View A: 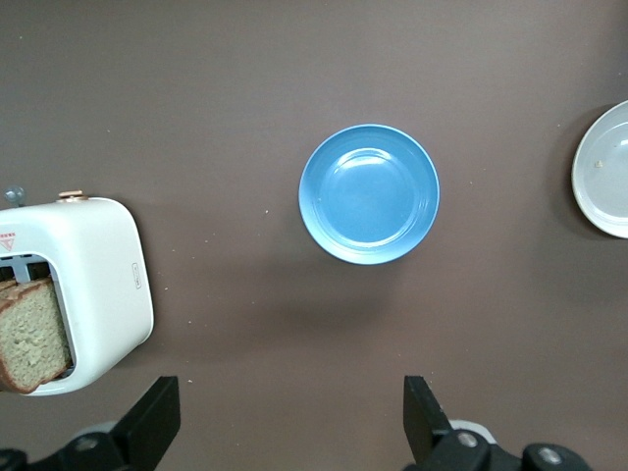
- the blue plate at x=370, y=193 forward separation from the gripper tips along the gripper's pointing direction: 40.1 centimeters
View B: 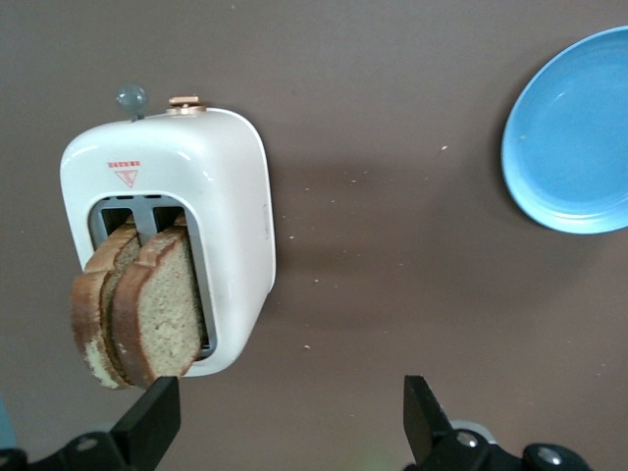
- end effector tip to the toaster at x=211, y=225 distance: 15.8 centimeters
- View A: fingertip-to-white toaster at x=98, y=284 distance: 38.4 centimeters
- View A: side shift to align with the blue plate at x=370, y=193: 8.7 centimeters to the right
